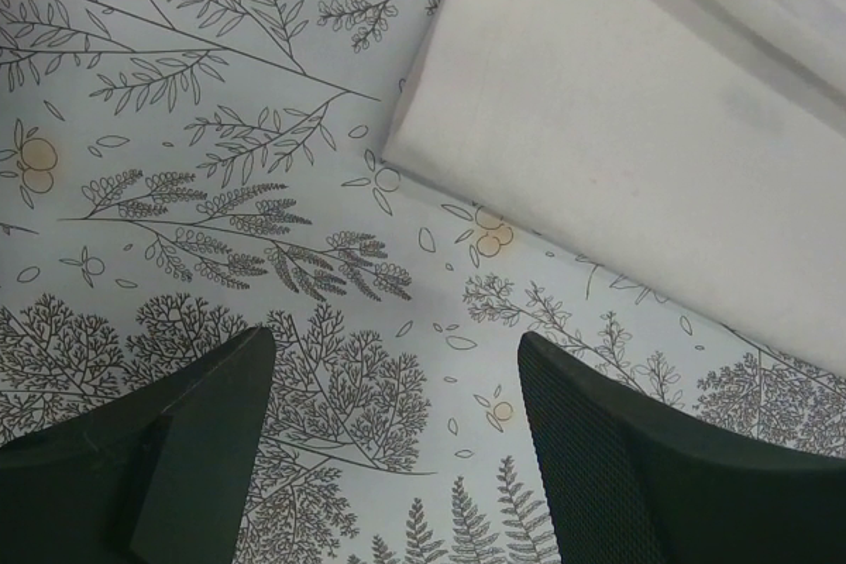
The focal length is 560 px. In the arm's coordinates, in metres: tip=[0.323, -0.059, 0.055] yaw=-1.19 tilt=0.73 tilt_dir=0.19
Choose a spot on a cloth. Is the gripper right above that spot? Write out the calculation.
Cloth: pixel (587, 96)
Spot straight below the gripper: (373, 310)
Offset right in the picture: about 0.072 m
Offset up in the picture: about 0.072 m
Picture right, in the arm's axes = (cos(yaw), sin(yaw)) = (cos(-1.19), sin(-1.19)) = (0.372, -0.928)
Picture up, in the arm's axes = (-sin(yaw), cos(yaw)) = (0.928, 0.372)
Move = offset right * picture right + offset up * picture up = 0.072 * (0.372, -0.928) + 0.072 * (0.928, 0.372) = (0.094, -0.040) m
Target = tip + move = (0.323, -0.059) + (0.094, -0.040) = (0.417, -0.099) m
Length of the move = sqrt(0.094^2 + (-0.040)^2) = 0.102 m
Lined up (within 0.02 m)? 0.102 >= 0.02, so no
